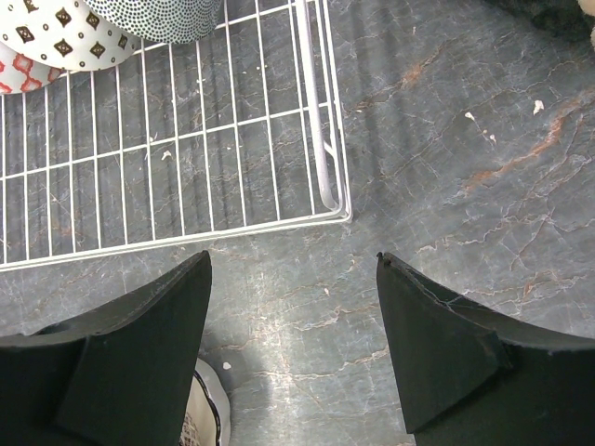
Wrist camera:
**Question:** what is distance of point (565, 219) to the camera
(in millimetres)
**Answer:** ~260 mm

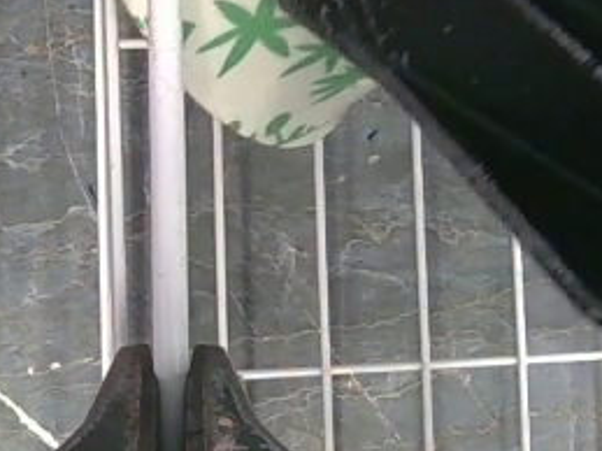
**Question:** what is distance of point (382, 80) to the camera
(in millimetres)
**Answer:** ~140 mm

